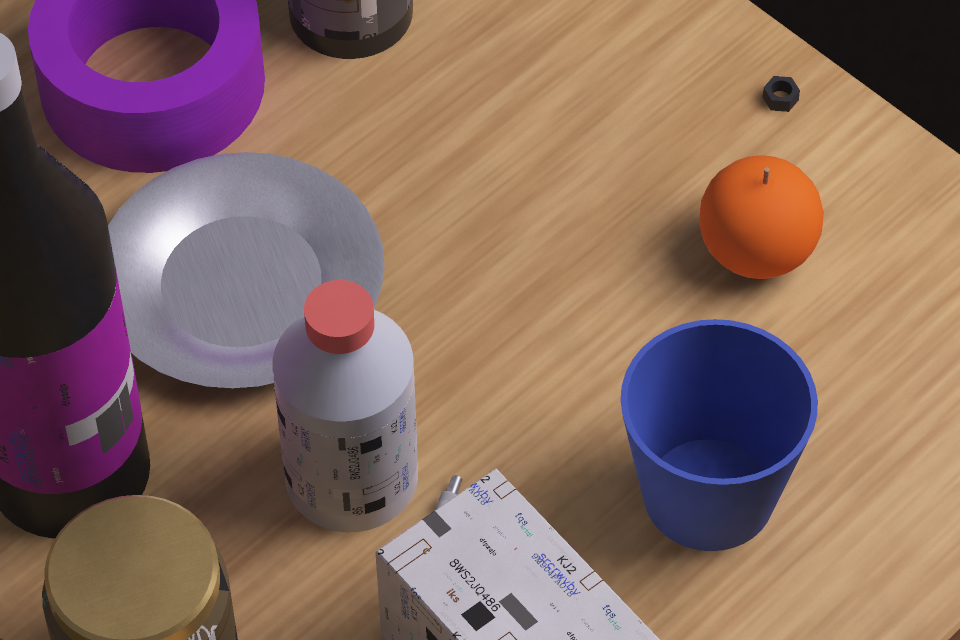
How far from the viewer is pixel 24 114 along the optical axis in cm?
117.9

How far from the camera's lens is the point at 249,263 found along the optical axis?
1.463 meters

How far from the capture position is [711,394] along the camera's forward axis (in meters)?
1.382

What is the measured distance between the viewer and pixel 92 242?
4.057 feet

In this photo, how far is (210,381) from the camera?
4.627 ft

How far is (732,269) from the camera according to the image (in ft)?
4.730

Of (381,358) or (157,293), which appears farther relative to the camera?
(157,293)

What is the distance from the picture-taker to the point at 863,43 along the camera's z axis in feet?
6.663

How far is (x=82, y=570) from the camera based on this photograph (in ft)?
4.133

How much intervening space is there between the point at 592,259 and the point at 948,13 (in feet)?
1.827

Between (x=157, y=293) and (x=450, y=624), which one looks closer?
(x=450, y=624)

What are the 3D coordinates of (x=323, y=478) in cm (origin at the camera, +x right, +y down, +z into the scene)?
(-7.0, 7.1, 134.5)

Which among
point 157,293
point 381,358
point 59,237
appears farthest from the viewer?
point 157,293

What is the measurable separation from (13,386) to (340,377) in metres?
0.140

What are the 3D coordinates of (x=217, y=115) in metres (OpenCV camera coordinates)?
(-0.130, -0.102, 1.485)

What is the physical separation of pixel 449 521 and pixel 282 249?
0.746 ft

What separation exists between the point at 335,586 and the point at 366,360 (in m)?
0.126
